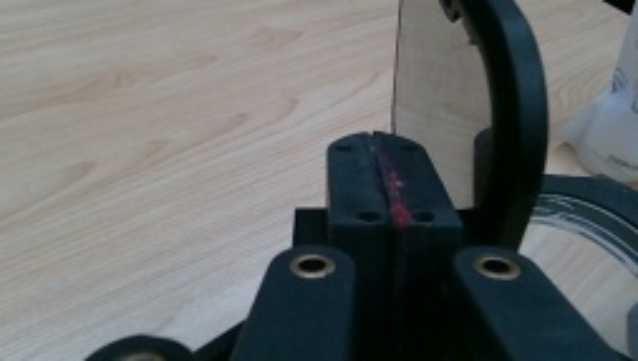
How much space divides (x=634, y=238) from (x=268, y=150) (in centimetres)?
17.3

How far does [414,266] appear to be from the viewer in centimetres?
8.0

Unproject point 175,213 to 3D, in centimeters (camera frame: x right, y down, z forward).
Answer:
(-6.5, 1.4, 24.7)

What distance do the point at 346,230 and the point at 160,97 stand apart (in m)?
0.247

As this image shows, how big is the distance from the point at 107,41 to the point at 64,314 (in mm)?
188

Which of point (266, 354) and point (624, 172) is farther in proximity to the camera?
point (624, 172)

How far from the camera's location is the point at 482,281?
7.0 centimetres

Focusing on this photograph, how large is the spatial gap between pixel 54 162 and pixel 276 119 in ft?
0.374

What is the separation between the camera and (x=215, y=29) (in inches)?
14.13

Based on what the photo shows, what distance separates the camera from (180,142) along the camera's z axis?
0.279 m

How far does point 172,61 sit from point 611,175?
0.852ft

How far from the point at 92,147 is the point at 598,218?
22.3cm

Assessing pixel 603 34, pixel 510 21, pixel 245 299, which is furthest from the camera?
pixel 603 34

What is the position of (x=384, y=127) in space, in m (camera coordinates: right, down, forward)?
(0.037, -0.030, 0.311)

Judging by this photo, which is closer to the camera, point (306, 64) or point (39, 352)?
point (39, 352)

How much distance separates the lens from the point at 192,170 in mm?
267

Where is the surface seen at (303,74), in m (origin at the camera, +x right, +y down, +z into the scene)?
(-0.010, -0.066, 0.338)

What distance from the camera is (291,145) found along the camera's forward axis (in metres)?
0.290

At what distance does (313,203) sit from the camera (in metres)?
0.264

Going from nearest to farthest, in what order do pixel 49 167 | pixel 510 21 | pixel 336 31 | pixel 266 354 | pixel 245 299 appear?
pixel 266 354 → pixel 510 21 → pixel 245 299 → pixel 49 167 → pixel 336 31

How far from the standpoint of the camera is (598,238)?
17.5cm

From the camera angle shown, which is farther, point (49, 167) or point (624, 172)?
point (624, 172)

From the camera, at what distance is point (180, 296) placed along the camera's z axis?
0.219 m
